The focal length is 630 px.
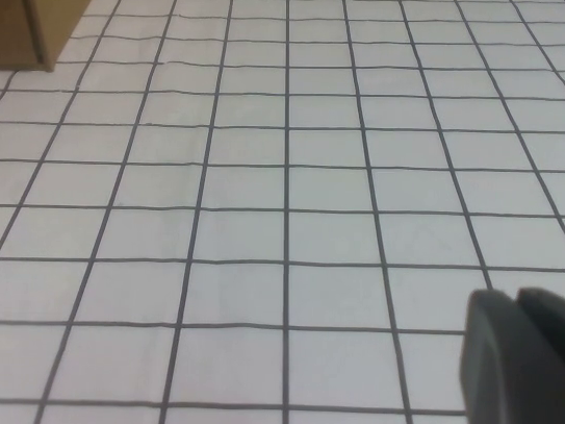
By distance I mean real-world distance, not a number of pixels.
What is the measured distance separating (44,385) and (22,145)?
176mm

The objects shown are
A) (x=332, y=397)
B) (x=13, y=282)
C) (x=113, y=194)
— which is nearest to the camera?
(x=332, y=397)

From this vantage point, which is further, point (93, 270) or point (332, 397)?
point (93, 270)

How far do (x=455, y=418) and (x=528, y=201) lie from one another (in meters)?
0.15

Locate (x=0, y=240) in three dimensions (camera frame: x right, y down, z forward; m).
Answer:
(-0.143, 0.014, 0.320)

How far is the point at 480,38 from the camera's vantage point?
0.49m

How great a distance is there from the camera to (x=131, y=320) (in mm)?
282

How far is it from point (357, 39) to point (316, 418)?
0.32 meters

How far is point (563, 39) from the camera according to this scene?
1.611 ft

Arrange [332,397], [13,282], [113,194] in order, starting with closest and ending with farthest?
[332,397], [13,282], [113,194]

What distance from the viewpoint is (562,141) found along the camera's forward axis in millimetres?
389

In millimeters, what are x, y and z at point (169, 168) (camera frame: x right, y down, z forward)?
(-66, -25, 364)

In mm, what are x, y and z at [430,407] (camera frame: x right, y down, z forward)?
(59, 78, 252)

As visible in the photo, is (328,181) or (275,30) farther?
(275,30)

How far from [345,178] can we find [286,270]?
0.259 ft

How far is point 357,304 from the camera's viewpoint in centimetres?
29.1

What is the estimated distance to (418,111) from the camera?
1.348 ft

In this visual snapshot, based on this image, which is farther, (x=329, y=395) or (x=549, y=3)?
(x=549, y=3)

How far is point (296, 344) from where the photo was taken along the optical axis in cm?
27.4

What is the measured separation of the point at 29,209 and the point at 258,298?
13.8cm

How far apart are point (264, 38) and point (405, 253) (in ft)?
0.80

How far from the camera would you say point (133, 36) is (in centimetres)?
48.4

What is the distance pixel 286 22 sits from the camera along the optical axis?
1.658 ft
